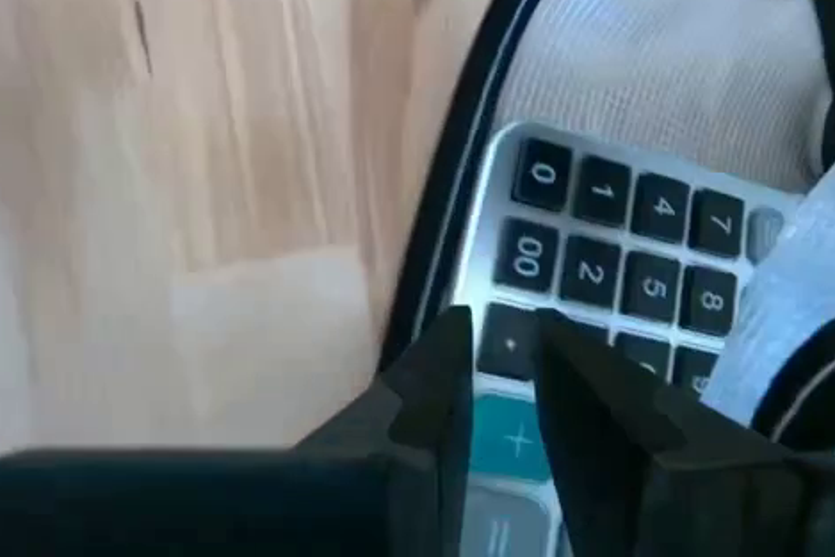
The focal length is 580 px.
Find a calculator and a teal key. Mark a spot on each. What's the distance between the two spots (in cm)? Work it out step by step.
Calculator: at (618, 235), depth ~ 14.2 cm
Teal key: at (508, 451), depth ~ 12.8 cm
Difference in the image plane ~ 5.6 cm
Depth difference = 14.2 - 12.8 = 1.4 cm
Straight-line distance = sqrt(difference in the image plane**2 + depth difference**2) = sqrt(5.6**2 + 1.4**2) = 5.8 cm
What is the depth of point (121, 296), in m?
0.118
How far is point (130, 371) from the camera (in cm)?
11.6
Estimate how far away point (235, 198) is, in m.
0.130
